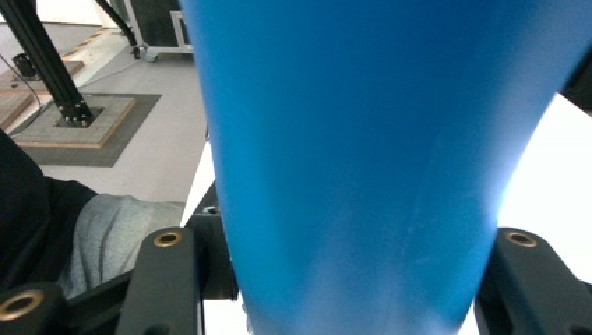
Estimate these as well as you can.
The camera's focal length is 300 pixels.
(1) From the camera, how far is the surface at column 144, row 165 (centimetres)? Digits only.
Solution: 130.3
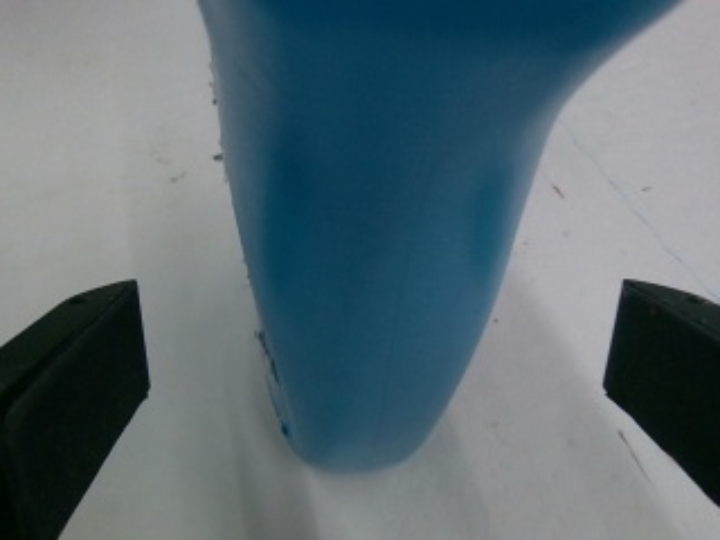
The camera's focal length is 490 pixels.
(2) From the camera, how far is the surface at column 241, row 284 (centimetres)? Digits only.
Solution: 18.0
